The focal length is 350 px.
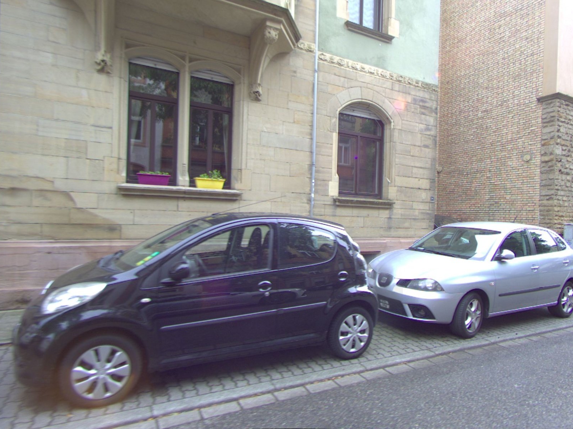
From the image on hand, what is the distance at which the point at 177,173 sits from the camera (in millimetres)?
5824

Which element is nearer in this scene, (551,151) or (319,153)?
(319,153)

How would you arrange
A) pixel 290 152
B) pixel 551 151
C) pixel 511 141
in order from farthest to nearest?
1. pixel 511 141
2. pixel 551 151
3. pixel 290 152

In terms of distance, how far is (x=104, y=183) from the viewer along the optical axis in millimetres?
5331

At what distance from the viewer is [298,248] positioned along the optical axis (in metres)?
4.69

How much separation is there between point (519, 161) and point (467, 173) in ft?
6.74

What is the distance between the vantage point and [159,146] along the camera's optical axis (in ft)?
33.4

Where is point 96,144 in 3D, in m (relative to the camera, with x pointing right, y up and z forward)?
(-2.84, 1.00, 5.35)

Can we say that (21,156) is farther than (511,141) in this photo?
No

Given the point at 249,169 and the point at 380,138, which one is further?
the point at 380,138

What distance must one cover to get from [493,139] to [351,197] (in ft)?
28.7

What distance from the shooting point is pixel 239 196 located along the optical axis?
633cm

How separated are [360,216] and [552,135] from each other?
27.0 feet

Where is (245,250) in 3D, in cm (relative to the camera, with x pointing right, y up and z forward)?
(-47, -40, 406)

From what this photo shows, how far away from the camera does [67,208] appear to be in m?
5.14

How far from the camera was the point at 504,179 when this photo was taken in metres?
12.6

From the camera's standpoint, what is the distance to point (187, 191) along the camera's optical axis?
230 inches

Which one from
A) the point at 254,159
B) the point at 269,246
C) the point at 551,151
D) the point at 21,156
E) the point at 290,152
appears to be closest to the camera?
the point at 269,246

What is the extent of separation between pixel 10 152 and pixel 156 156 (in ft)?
18.3

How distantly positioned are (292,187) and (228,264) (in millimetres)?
2673

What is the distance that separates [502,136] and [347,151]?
6163mm

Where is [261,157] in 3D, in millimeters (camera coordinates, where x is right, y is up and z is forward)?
(-462, 1004, 6486)

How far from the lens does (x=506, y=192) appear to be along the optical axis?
1254 centimetres
